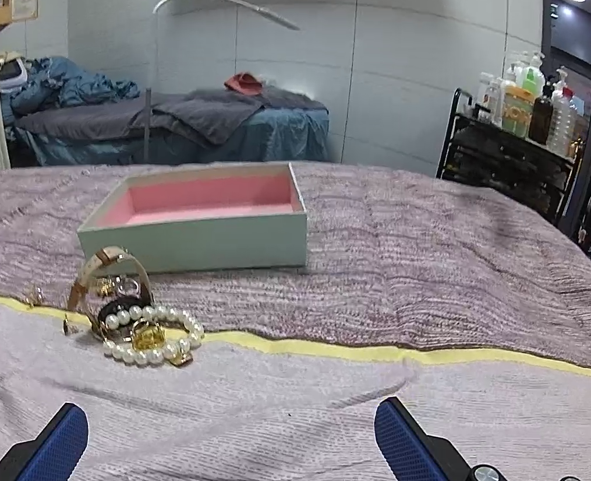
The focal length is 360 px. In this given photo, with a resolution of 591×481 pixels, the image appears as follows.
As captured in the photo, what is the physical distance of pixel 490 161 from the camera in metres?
0.786

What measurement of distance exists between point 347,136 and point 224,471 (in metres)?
1.480

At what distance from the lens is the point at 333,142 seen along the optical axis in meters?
1.527

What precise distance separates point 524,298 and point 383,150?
3.914 ft

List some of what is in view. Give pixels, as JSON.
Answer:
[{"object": "brown-strapped watch", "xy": [100, 281]}, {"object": "pearl bracelet", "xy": [152, 343]}]

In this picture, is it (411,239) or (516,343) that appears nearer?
(516,343)

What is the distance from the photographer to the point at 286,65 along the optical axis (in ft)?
4.867

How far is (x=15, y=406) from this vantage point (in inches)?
5.83

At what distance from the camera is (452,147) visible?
838 millimetres

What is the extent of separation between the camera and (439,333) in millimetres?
227

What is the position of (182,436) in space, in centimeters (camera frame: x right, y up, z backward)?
(-5.3, -9.6, -14.9)

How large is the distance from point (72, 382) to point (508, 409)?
267mm

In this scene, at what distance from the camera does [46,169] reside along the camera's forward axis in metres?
0.587

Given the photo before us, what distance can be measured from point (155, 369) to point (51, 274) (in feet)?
0.616

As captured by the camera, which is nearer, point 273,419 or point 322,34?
point 273,419

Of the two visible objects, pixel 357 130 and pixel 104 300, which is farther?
pixel 357 130

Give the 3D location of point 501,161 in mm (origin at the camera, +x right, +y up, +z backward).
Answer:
(513, 213, -767)

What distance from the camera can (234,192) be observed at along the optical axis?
0.419 metres
